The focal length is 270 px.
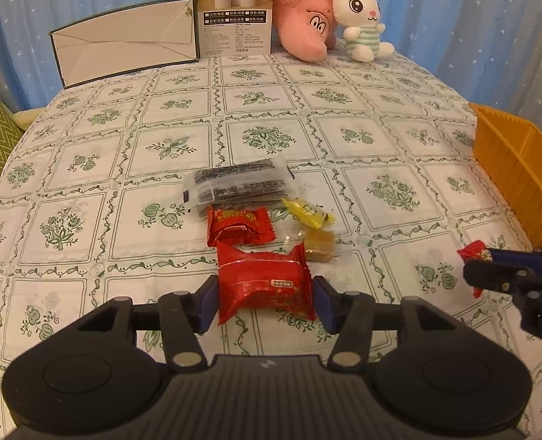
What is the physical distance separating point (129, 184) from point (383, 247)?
221mm

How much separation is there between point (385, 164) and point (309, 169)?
0.275ft

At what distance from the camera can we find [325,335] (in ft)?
0.508

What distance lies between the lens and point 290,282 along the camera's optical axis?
0.139 m

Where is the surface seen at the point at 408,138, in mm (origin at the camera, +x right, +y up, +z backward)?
(169, 99, -293)

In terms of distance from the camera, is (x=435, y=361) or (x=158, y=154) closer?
(x=435, y=361)

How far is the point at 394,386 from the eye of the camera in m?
0.048

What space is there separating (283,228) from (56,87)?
112.6 centimetres

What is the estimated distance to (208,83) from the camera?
346 millimetres

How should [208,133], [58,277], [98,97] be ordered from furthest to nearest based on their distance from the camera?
[98,97]
[208,133]
[58,277]

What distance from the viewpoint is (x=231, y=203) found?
195 millimetres

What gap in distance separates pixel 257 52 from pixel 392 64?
297 mm

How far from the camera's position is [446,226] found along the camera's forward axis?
212 millimetres

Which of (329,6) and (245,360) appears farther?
(329,6)

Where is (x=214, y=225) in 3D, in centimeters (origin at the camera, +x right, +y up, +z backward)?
(-3.8, -0.4, -18.0)

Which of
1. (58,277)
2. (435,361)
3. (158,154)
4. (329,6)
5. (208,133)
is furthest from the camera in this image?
(329,6)

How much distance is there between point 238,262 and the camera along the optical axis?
0.144m

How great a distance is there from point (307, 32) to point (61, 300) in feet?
1.662

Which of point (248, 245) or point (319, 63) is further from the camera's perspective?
point (319, 63)

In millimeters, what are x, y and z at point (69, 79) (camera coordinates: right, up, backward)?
(-371, 258, -349)

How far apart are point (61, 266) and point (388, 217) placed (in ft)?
0.886

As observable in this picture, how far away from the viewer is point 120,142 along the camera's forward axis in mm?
257

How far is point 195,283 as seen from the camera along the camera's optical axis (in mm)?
171
